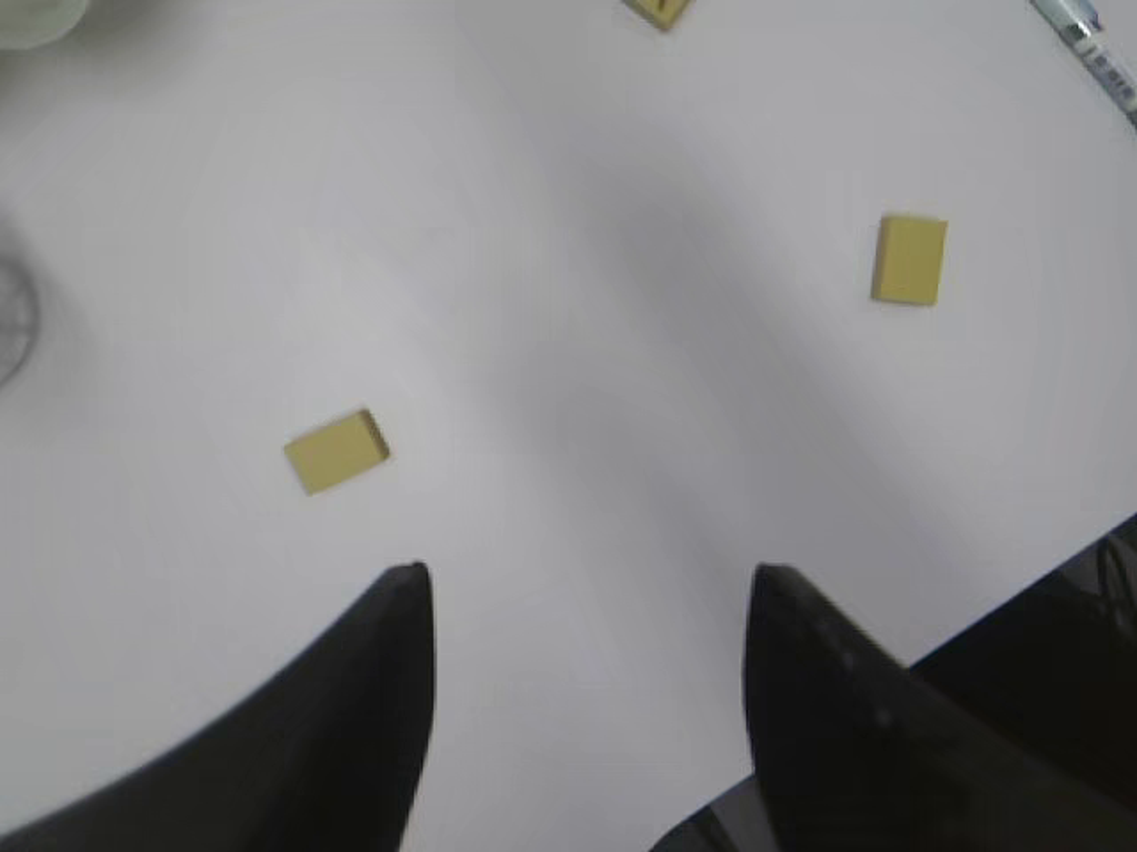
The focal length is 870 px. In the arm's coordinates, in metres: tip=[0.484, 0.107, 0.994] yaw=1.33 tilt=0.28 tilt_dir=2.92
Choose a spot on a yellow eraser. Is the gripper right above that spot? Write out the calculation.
Yellow eraser: at (333, 453)
Where the gripper would land: (581, 429)
Offset right in the picture ≈ -0.094 m
Offset up in the picture ≈ -0.008 m
Picture right, in the arm's axes = (cos(yaw), sin(yaw)) = (cos(1.33), sin(1.33)) = (0.238, 0.971)
Picture up, in the arm's axes = (-sin(yaw), cos(yaw)) = (-0.971, 0.238)
Move = offset right × picture right + offset up × picture up = -0.094 × (0.238, 0.971) + (-0.008) × (-0.971, 0.238) = (-0.015, -0.093) m
Goal = tip + move = (0.484, 0.107) + (-0.015, -0.093) = (0.469, 0.014) m
Length of the move = √((-0.015)² + (-0.093)²) = 0.094 m
Lined up (within 0.02 m)? 0.094 ≥ 0.02, so no
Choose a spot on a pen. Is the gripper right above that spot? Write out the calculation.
Pen: at (1107, 63)
Where the gripper would land: (581, 429)
Offset right in the picture ≈ 0.193 m
Offset up in the picture ≈ 0.139 m
Picture right, in the arm's axes = (cos(yaw), sin(yaw)) = (cos(1.33), sin(1.33)) = (0.238, 0.971)
Picture up, in the arm's axes = (-sin(yaw), cos(yaw)) = (-0.971, 0.238)
Move = offset right × picture right + offset up × picture up = 0.193 × (0.238, 0.971) + 0.139 × (-0.971, 0.238) = (-0.089, 0.220) m
Goal = tip + move = (0.484, 0.107) + (-0.089, 0.220) = (0.395, 0.327) m
Length of the move = √((-0.089)² + 0.220²) = 0.237 m
Lined up (within 0.02 m)? 0.237 ≥ 0.02, so no
